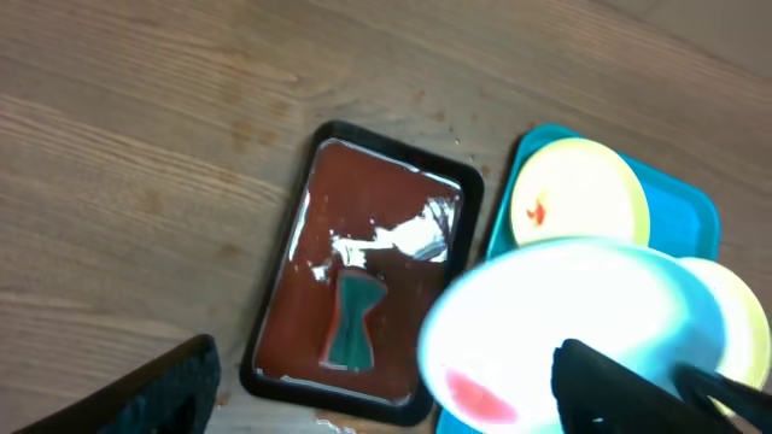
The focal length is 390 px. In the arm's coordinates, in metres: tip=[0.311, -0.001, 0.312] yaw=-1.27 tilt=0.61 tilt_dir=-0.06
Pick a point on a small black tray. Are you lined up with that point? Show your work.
Small black tray: at (407, 311)
Going straight down, the gripper lands at: (312, 284)
Offset right in the picture ≈ 0.100 m
Offset up in the picture ≈ -0.030 m
Picture right, in the arm's axes = (cos(yaw), sin(yaw)) = (cos(-1.27), sin(-1.27)) = (0.296, -0.955)
Picture up, in the arm's axes = (-sin(yaw), cos(yaw)) = (0.955, 0.296)
Move = offset right × picture right + offset up × picture up = 0.100 × (0.296, -0.955) + (-0.030) × (0.955, 0.296) = (0.001, -0.104) m
New position = tip + move = (0.311, -0.001) + (0.001, -0.104) = (0.312, -0.105) m
Distance to move = √(0.001² + (-0.104)²) = 0.104 m
Lined up (within 0.02 m)? 0.104 ≥ 0.02, so no
